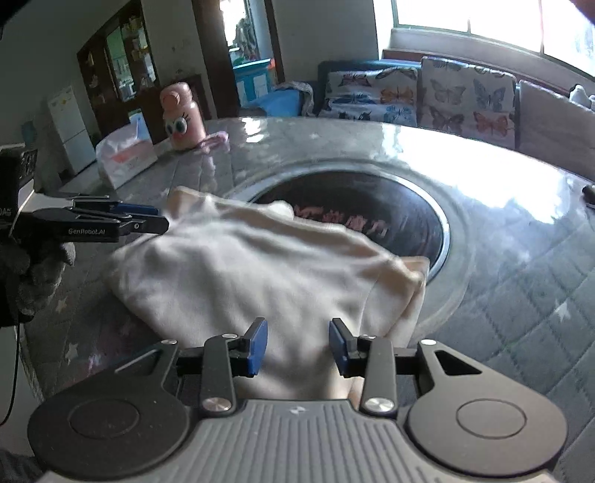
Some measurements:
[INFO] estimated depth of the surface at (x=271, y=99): 141 cm
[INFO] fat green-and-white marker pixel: fat green-and-white marker not found
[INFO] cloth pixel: (x=242, y=268)
